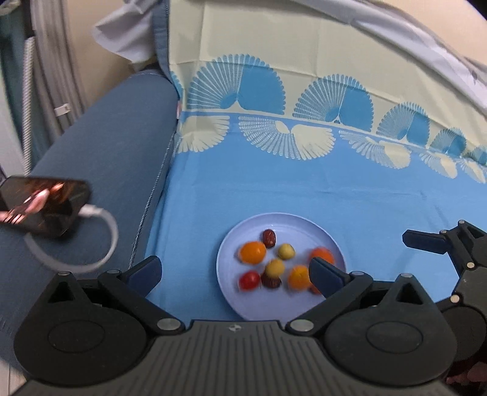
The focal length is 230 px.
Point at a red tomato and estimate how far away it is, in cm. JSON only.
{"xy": [249, 281], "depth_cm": 28.9}
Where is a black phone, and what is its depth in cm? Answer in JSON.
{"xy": [44, 206], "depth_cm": 17.3}
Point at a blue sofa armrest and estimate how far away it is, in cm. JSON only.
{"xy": [119, 147], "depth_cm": 30.2}
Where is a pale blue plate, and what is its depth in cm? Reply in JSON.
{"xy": [283, 304], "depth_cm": 29.0}
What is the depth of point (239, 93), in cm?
55.0
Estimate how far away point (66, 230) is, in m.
0.16
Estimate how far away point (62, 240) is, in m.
0.17
